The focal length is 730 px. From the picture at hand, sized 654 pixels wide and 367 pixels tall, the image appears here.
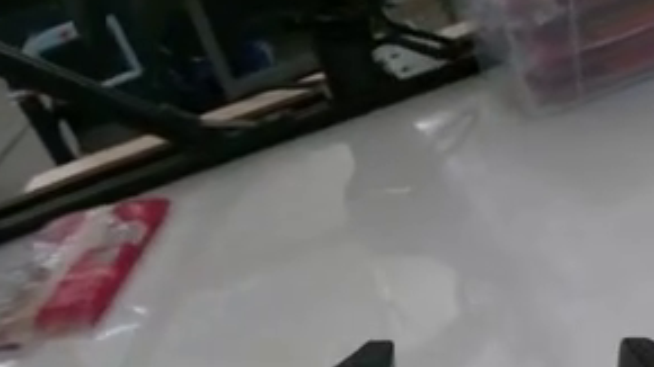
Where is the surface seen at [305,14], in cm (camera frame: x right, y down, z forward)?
(-1.5, -13.7, 61.3)

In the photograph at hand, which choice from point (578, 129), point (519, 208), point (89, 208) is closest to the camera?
point (519, 208)

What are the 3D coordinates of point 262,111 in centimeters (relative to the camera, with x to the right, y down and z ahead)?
(-5.5, -6.4, 67.7)

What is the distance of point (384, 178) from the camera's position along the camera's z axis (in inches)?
19.89

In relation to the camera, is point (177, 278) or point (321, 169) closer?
point (177, 278)

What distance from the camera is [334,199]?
0.503 m

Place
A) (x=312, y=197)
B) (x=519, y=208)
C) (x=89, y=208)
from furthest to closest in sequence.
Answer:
(x=89, y=208) > (x=312, y=197) > (x=519, y=208)

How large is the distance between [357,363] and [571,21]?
434 mm

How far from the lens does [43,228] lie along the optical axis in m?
0.646

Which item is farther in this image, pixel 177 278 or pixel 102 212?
pixel 102 212

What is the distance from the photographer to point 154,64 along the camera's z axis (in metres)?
2.564

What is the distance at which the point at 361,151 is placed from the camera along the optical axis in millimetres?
559

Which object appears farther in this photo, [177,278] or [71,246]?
[71,246]

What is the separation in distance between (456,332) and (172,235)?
0.269 m

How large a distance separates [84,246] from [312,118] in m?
0.207

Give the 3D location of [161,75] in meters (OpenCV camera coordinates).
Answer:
(-0.545, -0.359, 2.591)

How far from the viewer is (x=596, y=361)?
0.927 ft

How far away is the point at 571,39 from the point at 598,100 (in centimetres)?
4.9

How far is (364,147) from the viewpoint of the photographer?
0.566 metres

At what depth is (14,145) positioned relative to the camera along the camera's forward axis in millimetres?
3887

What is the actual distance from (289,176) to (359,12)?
15.8 cm

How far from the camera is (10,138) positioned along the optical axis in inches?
155.75

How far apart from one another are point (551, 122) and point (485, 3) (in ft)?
0.311
